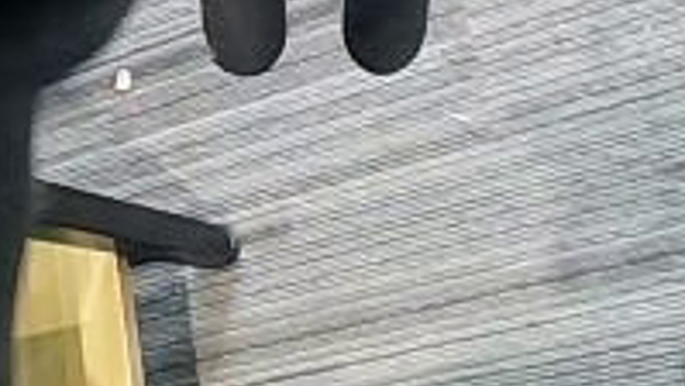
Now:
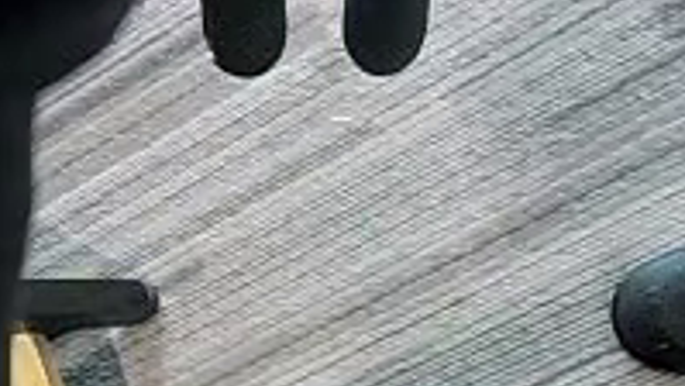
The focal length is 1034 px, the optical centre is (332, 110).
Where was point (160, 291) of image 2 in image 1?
[242, 242]
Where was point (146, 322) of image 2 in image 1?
[222, 269]
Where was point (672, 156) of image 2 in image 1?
out of view
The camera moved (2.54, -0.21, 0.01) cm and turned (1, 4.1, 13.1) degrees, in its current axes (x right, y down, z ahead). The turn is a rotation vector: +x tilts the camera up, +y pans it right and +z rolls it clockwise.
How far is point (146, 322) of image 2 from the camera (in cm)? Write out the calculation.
Same point in image 1: (222, 269)
Lens distortion: small
Without the rotation = (222, 269) rotated by (-1, -4.1, -13.1) degrees = (188, 318)
Shift in x = 188 − 146 = 42 px
Pixels from centre = 188 − 332 = -144 px
Depth = (focal length × move right − pixels from centre × move ahead) / shift = (1034 × 2.54 − (-144) × 0.01) / 42 = (2626.36 − (-1.44)) / 42 = 2627.8 / 42 = 62.6 cm
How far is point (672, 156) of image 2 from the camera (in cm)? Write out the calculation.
Same point in image 1: out of view, so can't triangulate
Depth ≈ 53.7 cm
